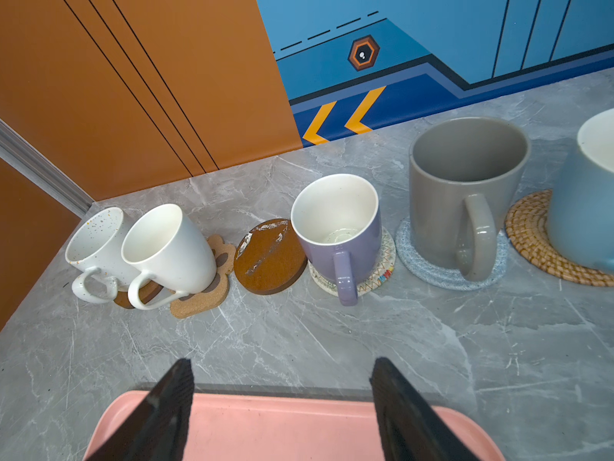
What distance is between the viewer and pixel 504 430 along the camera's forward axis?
0.677ft

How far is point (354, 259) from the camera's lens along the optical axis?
24.6 centimetres

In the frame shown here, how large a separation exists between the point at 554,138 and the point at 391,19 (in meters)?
0.258

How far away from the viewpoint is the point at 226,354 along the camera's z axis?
297 millimetres

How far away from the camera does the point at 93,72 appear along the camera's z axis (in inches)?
16.61

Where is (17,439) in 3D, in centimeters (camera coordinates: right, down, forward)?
(-36.8, 24.8, 30.4)

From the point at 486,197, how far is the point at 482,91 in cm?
35.0

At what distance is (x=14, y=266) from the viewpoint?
1.641 ft

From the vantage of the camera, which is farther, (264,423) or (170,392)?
(264,423)

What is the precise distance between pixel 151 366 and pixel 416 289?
0.328 metres

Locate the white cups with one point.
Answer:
[165,247]

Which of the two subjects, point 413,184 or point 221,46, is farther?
point 221,46

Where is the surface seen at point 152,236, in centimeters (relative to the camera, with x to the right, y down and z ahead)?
(-20.5, 0.7, 32.6)

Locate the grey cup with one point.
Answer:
[465, 179]

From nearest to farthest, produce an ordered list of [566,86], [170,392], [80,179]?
[170,392], [566,86], [80,179]

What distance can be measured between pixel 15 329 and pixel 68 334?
15.5 centimetres

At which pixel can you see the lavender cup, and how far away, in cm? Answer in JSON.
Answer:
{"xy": [337, 231], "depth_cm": 33.4}

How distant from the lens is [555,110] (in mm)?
374

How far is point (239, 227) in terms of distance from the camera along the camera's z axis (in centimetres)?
41.7

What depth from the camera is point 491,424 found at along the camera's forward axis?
21.0 cm
